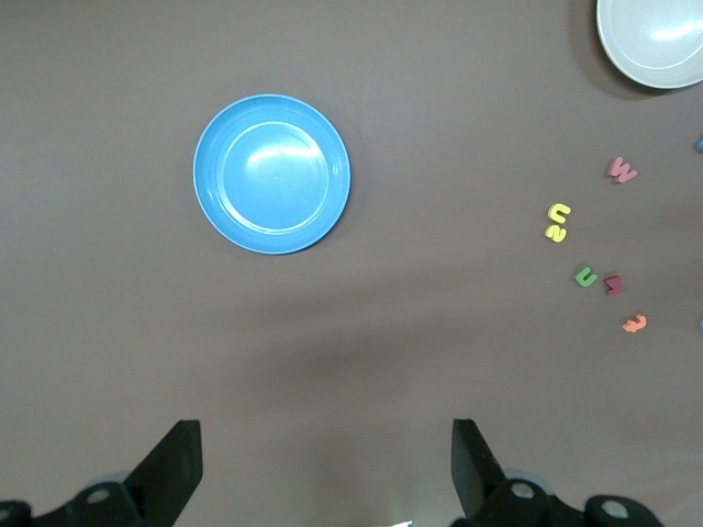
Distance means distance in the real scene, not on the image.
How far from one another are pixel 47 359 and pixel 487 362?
0.624 m

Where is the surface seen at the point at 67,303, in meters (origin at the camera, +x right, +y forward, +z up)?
(-0.395, 0.580, -0.049)

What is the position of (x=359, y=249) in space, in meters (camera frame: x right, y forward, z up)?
(0.006, 0.577, 0.025)

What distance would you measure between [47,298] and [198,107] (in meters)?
0.334

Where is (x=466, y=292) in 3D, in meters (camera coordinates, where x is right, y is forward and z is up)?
(0.155, 0.592, -0.034)

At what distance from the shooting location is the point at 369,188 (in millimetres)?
563

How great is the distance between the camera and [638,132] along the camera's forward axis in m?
0.559

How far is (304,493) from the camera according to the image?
0.643m

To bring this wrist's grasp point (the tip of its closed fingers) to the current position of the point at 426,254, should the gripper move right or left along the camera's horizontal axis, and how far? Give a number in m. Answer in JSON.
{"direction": "right", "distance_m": 0.108}

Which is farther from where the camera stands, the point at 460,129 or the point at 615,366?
the point at 615,366

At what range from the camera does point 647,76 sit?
1.771 ft

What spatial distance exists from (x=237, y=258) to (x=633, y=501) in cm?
53.2

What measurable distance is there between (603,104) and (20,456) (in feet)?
3.129

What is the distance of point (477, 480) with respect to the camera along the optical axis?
0.117 m

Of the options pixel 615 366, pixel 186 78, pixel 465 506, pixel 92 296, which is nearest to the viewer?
pixel 465 506

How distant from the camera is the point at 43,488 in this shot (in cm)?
63.0

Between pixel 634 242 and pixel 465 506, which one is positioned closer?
pixel 465 506

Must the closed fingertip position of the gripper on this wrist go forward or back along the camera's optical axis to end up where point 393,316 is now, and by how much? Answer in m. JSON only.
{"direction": "forward", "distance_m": 0.431}

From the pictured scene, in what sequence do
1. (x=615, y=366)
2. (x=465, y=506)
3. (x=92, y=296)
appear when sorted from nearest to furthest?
(x=465, y=506)
(x=92, y=296)
(x=615, y=366)

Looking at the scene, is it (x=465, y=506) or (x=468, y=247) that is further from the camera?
(x=468, y=247)

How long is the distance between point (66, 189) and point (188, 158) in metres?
0.167

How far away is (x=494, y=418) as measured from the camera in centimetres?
62.8

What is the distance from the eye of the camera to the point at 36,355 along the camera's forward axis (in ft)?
1.945

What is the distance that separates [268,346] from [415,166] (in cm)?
31.9

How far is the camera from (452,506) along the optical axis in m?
0.654

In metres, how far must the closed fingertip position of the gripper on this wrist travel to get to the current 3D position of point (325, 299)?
0.426

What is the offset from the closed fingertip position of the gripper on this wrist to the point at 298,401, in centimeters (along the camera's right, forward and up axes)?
(-7.2, 45.1, -13.0)
